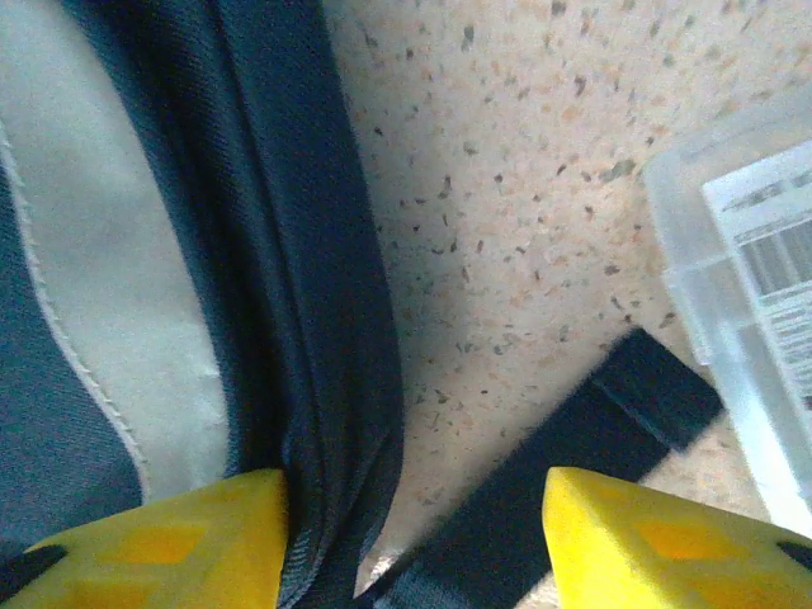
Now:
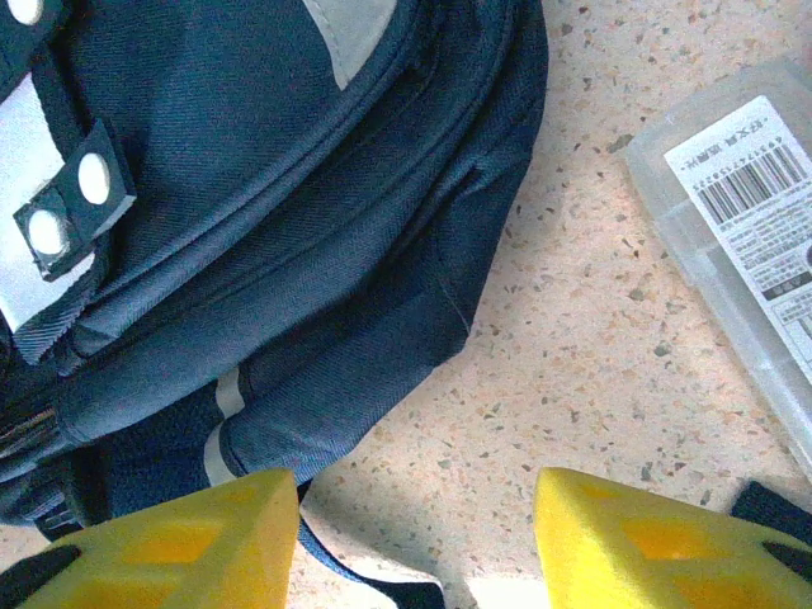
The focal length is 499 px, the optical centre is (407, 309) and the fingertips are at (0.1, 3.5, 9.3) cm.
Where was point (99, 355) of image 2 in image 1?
out of view
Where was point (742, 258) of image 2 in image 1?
[785, 347]
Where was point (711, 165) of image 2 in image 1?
[764, 211]
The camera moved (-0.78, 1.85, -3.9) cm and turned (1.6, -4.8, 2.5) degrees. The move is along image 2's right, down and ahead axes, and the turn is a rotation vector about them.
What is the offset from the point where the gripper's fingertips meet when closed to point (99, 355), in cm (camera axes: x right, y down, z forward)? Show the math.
Match in image 1: out of view, so can't triangulate
Estimated depth ≈ 17.1 cm
Right of the camera = (x − centre x) × depth ÷ focal length = (99 − 407) × 17.1 ÷ 499 = -10.6 cm
Down from the camera = (y − centre y) × depth ÷ focal length = (355 − 309) × 17.1 ÷ 499 = 1.6 cm
Offset = (right, down, depth) − fingertips = (-10.6, 1.6, 17.1) − (0.1, 3.5, 9.3) = (-10.7, -1.9, 7.8) cm
Would closing now pinch that exact spot? no
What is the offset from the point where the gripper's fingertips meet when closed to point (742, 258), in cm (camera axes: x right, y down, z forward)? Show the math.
Match in image 1: (785, 347)
Lens distortion: small
Without the rotation = (785, 347) rotated by (-1.6, 4.8, -2.5) degrees = (858, 346)
Parallax in x = 858 − 742 = 116 px
Pixels from centre = 858 − 407 = 451 px
Depth = (focal length × move right − pixels from centre × move ahead) ÷ parallax = (499 × (-0.78) − 451 × (-3.9)) ÷ 116 = (-389.22 − (-1758.9)) ÷ 116 = 1369.68 ÷ 116 = 11.8 cm
Right of the camera = (x − centre x) × depth ÷ focal length = (742 − 407) × 11.8 ÷ 499 = 7.9 cm
Down from the camera = (y − centre y) × depth ÷ focal length = (258 − 309) × 11.8 ÷ 499 = -1.2 cm
Offset = (right, down, depth) − fingertips = (7.9, -1.2, 11.8) − (0.1, 3.5, 9.3) = (7.8, -4.7, 2.5) cm
Would closing now pinch that exact spot? no
